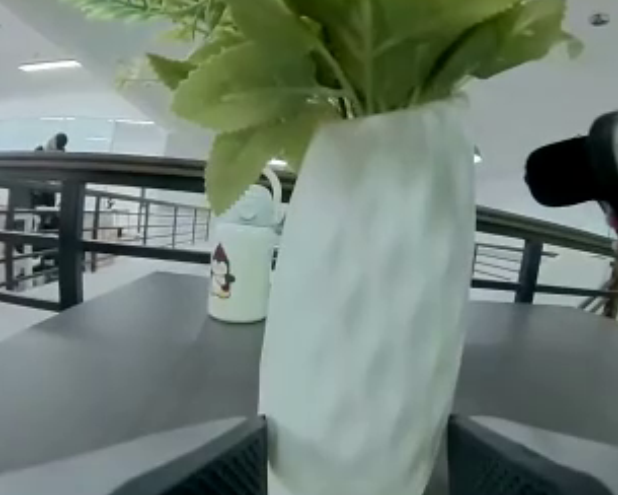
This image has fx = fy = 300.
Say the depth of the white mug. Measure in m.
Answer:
About 0.393 meters
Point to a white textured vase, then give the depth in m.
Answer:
column 365, row 358, 0.074 meters
